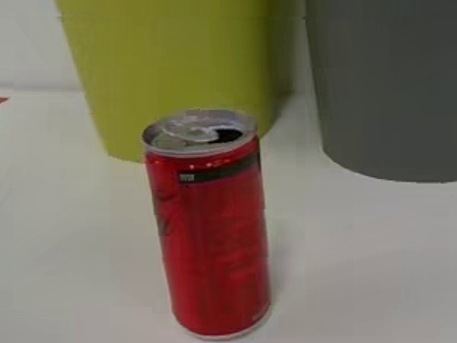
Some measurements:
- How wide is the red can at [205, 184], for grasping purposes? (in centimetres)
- about 5 centimetres
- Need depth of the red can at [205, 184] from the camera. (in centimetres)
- about 25 centimetres
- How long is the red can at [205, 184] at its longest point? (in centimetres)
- about 11 centimetres
